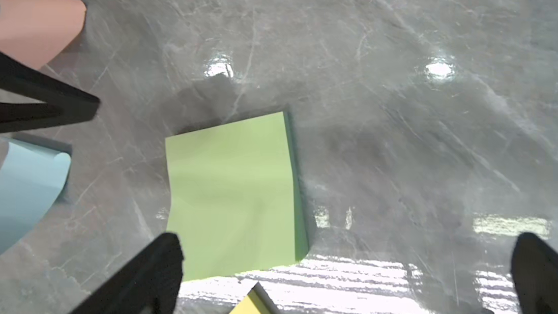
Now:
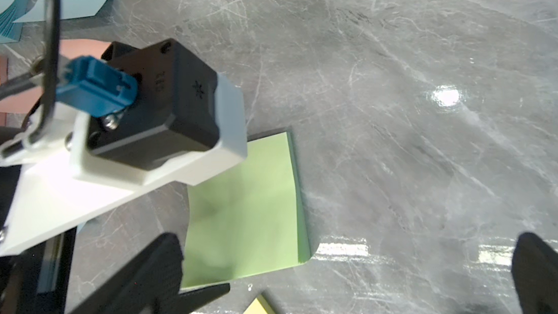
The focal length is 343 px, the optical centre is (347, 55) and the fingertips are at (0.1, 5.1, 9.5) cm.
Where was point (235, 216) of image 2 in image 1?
[224, 204]
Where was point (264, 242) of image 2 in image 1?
[256, 234]
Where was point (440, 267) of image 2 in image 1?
[454, 267]
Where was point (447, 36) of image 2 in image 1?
[473, 7]
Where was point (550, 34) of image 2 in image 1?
out of view
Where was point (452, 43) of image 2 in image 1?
[479, 16]
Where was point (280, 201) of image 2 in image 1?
[274, 190]
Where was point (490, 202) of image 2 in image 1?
[514, 199]
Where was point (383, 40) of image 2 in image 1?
[398, 9]
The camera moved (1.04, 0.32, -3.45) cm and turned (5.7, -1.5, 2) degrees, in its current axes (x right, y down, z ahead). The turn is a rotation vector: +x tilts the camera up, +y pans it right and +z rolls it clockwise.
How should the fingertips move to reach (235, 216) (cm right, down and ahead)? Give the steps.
In image 1: (224, 204)
Lens distortion: small
Without the rotation = (224, 204) rotated by (-5.7, 1.5, -2) degrees = (234, 249)
Disparity in y = 249 - 216 = 33 px
Pixels from centre = 249 - 55 = 194 px
Depth = (focal length * move down - pixels from centre * move ahead) / disparity = (343 * 0.32 - 194 * (-3.45)) / 33 = (109.76 - (-669.3)) / 33 = 779.06 / 33 = 23.6 cm
Right of the camera ~ -7.7 cm
Down from the camera ~ 10.3 cm
From the fingertips = (right, down, depth) - fingertips = (-7.7, 10.3, 23.6) - (0.1, 5.1, 9.5) = (-7.8, 5.2, 14.1) cm
Between the fingers? no
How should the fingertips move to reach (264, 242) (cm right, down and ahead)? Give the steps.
In image 1: (256, 234)
Lens distortion: small
Without the rotation = (256, 234) rotated by (-5.7, 1.5, -2) degrees = (268, 282)
Disparity in y = 282 - 242 = 40 px
Pixels from centre = 282 - 55 = 227 px
Depth = (focal length * move down - pixels from centre * move ahead) / disparity = (343 * 0.32 - 227 * (-3.45)) / 40 = (109.76 - (-783.15)) / 40 = 892.91 / 40 = 22.3 cm
Right of the camera ~ -5.4 cm
Down from the camera ~ 11.3 cm
From the fingertips = (right, down, depth) - fingertips = (-5.4, 11.3, 22.3) - (0.1, 5.1, 9.5) = (-5.5, 6.2, 12.8) cm
Between the fingers? no
